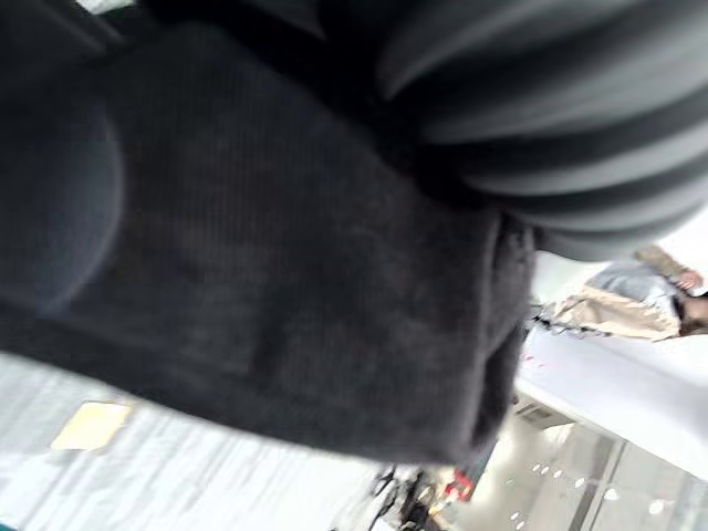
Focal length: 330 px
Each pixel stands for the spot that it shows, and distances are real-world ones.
Euclidean distance the spot at pixel (100, 51) to the spot at pixel (122, 389) = 0.084m.
the spot at pixel (612, 230) depth value = 0.074m.
the spot at pixel (100, 51) distance from viewpoint = 0.077m.
depth reading for the spot at pixel (44, 264) = 0.077m.
depth at the spot at pixel (21, 44) = 0.072m.
direct distance the spot at pixel (69, 276)–the spot at pixel (381, 233) = 0.074m.
